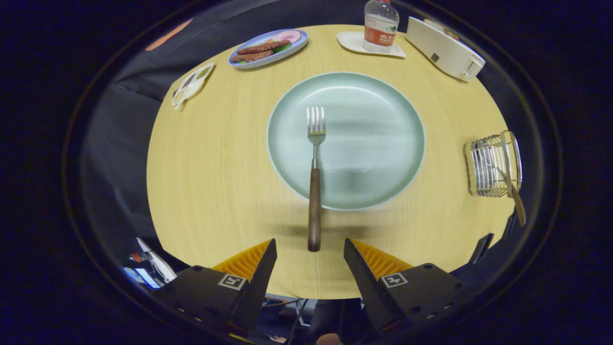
Operator: Given the spot at <345, 279> and the spot at <232, 107>, return the one closer to the camera.
Robot: The spot at <345, 279> is the nearer one.
Operator: Along the viewing direction, how far away is the spot at <224, 250> in millimetres?
Robot: 224 millimetres.
Operator: Please tell me the depth of the spot at <410, 90> as seen from the camera. Answer in millimetres.
Robot: It's 187 millimetres away.
Operator: Which one's nearer, the spot at <339, 125> or the spot at <239, 121>?
Robot: That would be the spot at <339, 125>.
Operator: What distance separates the spot at <416, 219> from the camera in millimetres?
Robot: Looks like 171 millimetres.
Operator: Find the real distance, not the image one, between the spot at <224, 250> and the spot at <410, 90>. Answer in millimetres.
Robot: roughly 478 millimetres
